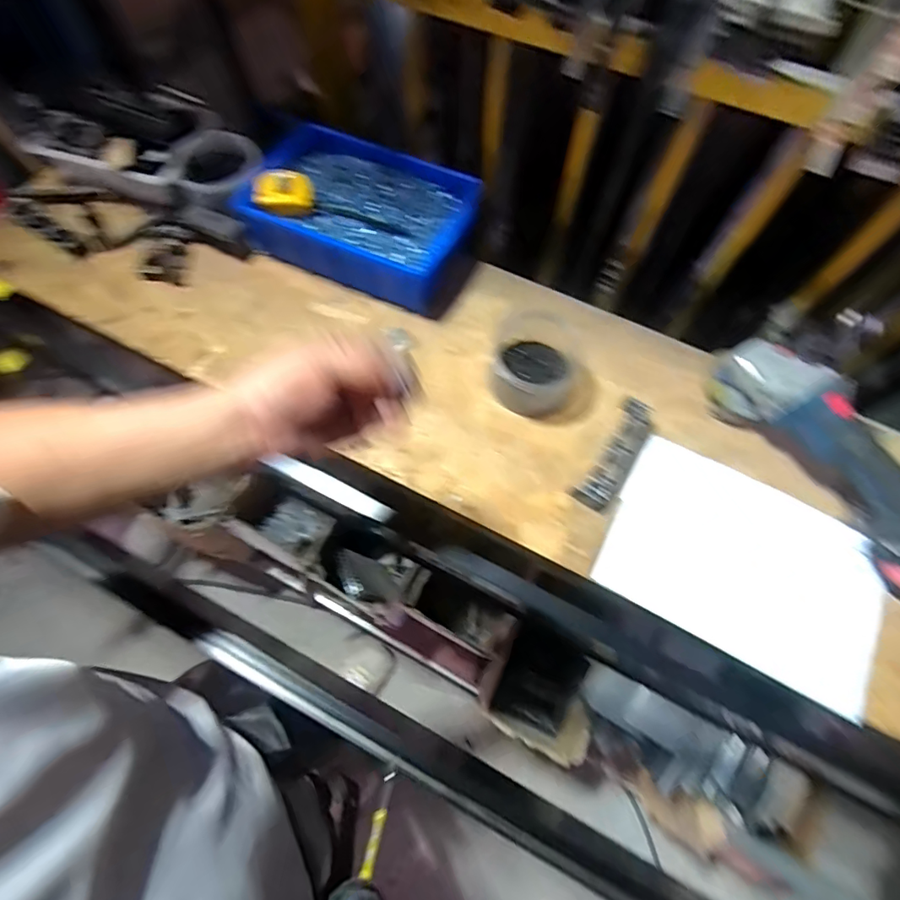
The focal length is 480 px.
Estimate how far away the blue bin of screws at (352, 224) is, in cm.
72.4
